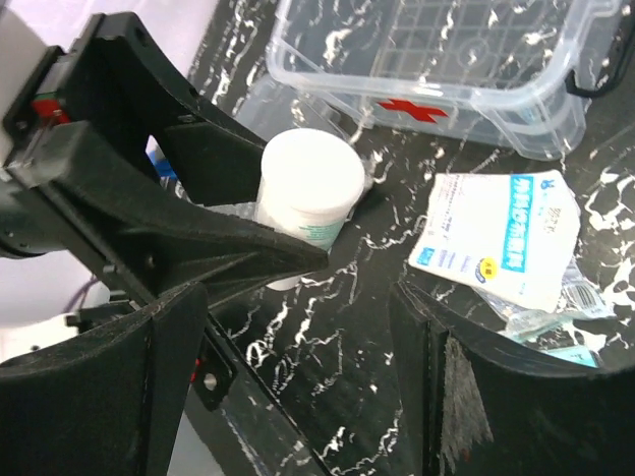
> What is the depth value of pixel (603, 325)? A rough figure will do. Reply in plain English.
Maybe 263 millimeters.
> Please tell me the depth of pixel (88, 41) as seen from the camera. A rough figure will do. Reply in plain English.
It's 149 millimeters away.
> So how far away from us is pixel (405, 83) in this picture? A rough figure will do. Reply in plain English.
It's roughly 238 millimeters from the lens.
> How far from the camera would you say pixel (195, 253) is? A rough figure will do. Reply in plain English.
Maybe 172 millimeters.
> What's the depth of pixel (471, 164) in this frame? A rough figure will do. Reply in plain English.
I'd estimate 331 millimeters.
